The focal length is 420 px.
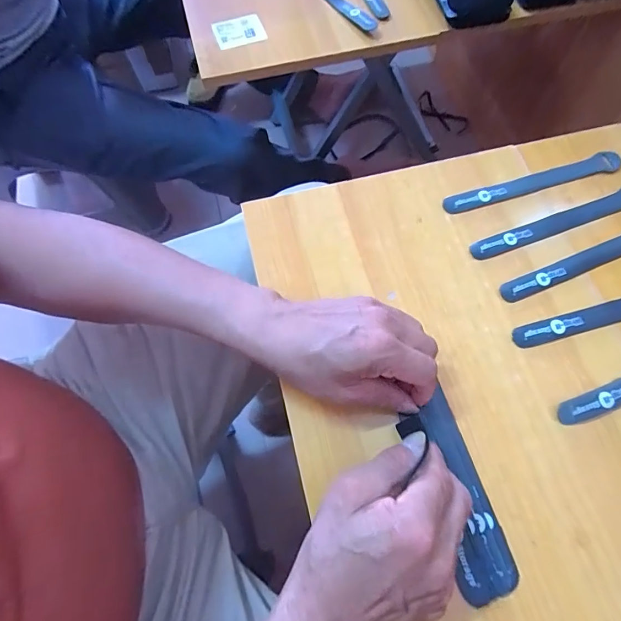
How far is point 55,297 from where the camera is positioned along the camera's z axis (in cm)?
31.9

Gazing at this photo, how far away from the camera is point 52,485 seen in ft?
0.912

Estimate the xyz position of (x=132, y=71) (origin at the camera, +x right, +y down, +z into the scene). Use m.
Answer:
(-0.410, -0.559, 0.979)

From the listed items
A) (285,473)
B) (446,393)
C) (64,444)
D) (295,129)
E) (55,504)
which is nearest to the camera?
(55,504)

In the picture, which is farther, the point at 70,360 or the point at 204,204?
the point at 204,204

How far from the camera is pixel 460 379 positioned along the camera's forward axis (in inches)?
13.50

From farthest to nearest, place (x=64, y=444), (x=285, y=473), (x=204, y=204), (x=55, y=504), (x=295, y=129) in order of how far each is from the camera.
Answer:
(x=295, y=129)
(x=285, y=473)
(x=204, y=204)
(x=64, y=444)
(x=55, y=504)

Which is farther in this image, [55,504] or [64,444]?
[64,444]

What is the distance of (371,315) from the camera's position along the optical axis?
11.71 inches

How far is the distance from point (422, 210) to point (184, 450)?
343mm

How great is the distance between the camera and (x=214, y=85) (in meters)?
1.110

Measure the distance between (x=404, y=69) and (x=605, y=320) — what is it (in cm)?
115.2

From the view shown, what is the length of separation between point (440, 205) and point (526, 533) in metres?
0.288

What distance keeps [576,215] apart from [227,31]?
18.25 inches

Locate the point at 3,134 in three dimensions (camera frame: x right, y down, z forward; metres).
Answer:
(-0.444, -0.259, 0.633)

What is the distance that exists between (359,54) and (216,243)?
30.3 centimetres

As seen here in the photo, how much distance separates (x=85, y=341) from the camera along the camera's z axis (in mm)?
425

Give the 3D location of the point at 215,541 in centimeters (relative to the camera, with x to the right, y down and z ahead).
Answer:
(-9.1, 22.3, 43.2)

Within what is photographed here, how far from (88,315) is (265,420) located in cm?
50.2

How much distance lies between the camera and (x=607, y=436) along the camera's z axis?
1.061 ft

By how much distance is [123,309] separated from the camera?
321 millimetres

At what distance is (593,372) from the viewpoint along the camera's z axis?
339 millimetres

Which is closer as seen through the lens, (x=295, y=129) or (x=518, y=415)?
(x=518, y=415)
